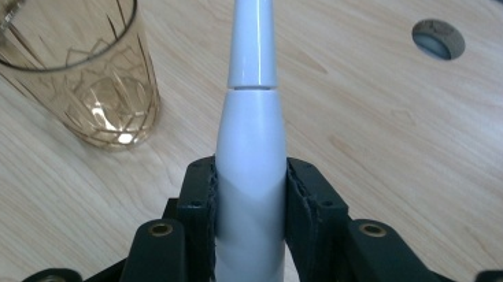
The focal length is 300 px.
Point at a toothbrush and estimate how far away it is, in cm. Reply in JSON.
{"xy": [250, 156], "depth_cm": 9.1}
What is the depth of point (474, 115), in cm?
25.2
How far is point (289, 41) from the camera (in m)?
0.268
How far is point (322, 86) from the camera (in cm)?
25.4
